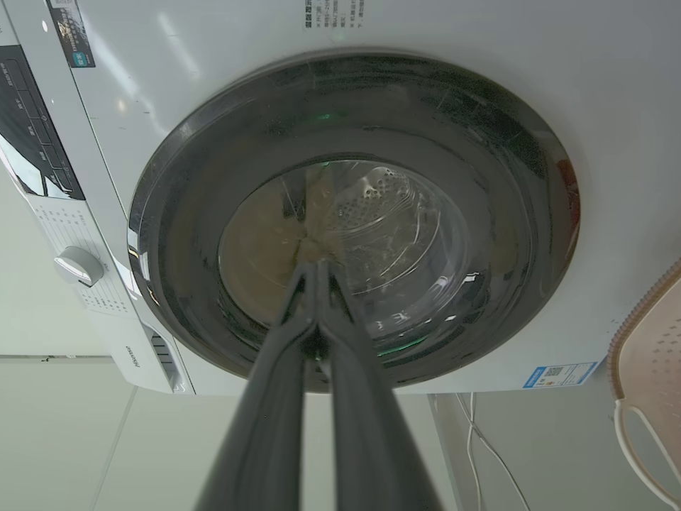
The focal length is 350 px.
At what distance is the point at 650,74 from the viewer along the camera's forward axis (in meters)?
0.343

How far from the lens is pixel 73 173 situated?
35.3cm

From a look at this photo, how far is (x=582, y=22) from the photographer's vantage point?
12.18 inches

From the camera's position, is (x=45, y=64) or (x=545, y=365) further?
(x=545, y=365)

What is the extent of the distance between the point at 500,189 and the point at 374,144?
0.137m

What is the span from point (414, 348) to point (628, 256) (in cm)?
30.7

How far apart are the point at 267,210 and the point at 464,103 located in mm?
233

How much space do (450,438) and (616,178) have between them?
1279 millimetres

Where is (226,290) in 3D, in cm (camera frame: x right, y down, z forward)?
(-14.9, 4.6, 44.7)

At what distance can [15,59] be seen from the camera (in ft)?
0.947

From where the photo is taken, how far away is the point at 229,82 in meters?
0.307

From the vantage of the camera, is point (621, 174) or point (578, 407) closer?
point (621, 174)

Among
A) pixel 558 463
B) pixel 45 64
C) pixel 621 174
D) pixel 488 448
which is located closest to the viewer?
pixel 45 64

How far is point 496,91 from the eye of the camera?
11.88 inches

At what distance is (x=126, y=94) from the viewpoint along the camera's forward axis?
0.307 m

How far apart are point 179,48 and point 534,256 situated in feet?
1.362

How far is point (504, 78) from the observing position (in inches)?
12.94

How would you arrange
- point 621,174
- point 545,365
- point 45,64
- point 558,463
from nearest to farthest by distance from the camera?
point 45,64, point 621,174, point 545,365, point 558,463

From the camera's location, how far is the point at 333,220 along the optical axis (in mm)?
453

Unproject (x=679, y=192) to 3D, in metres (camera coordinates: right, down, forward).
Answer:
(0.402, -0.075, 0.430)

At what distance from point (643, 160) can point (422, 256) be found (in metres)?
0.262

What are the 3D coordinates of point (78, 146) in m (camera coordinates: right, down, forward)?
(-0.271, -0.113, 0.337)
